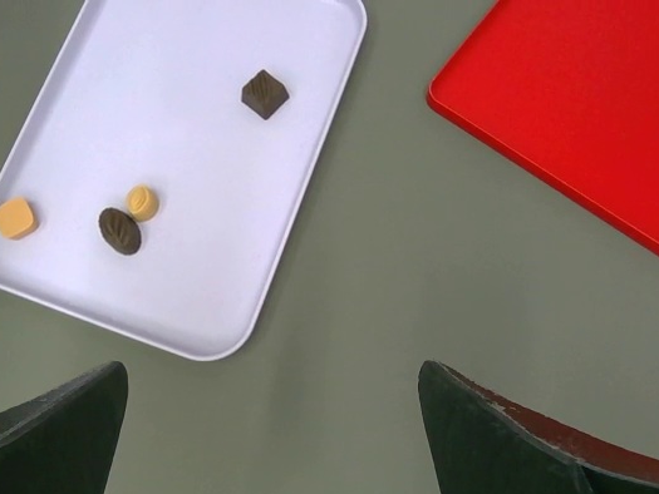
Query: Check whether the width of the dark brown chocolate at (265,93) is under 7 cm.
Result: yes
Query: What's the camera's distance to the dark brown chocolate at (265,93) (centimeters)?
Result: 35.8
